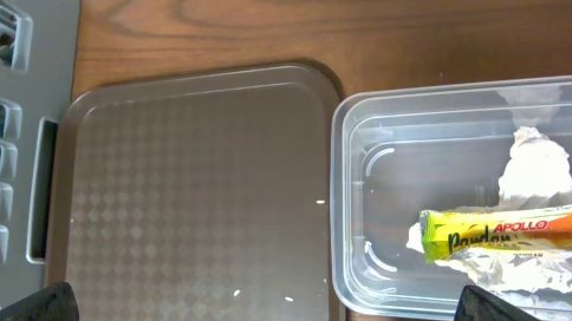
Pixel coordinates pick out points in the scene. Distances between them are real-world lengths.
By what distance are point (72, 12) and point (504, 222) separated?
48.3 centimetres

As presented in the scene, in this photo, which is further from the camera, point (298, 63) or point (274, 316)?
point (298, 63)

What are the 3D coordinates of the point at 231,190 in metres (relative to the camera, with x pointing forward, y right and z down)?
(0.357, -0.052, 0.028)

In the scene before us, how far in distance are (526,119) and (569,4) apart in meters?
0.112

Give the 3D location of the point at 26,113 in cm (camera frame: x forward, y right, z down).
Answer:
(36.9, -26.1, -4.7)

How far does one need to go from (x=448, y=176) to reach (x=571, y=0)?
0.172m

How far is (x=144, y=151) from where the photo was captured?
387 mm

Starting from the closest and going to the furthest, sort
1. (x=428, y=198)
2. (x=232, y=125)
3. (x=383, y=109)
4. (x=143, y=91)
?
(x=383, y=109)
(x=428, y=198)
(x=232, y=125)
(x=143, y=91)

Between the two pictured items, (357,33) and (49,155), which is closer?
(357,33)

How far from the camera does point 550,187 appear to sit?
277 mm

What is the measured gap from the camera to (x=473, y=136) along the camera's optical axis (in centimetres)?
31.8

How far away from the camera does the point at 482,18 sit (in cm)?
33.9

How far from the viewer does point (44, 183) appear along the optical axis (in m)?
0.385

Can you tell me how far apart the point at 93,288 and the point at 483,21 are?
1.438 feet

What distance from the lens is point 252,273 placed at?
33.8 cm

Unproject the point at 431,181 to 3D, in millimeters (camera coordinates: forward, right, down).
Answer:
(319, 118, 17)

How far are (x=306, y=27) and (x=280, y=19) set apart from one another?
29 millimetres

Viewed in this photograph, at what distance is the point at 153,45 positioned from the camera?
412mm

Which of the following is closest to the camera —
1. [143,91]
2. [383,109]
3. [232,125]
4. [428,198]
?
[383,109]

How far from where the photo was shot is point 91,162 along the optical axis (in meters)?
0.399

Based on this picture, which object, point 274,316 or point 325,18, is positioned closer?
point 274,316

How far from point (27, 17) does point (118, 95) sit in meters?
0.116

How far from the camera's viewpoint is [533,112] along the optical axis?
28.7cm
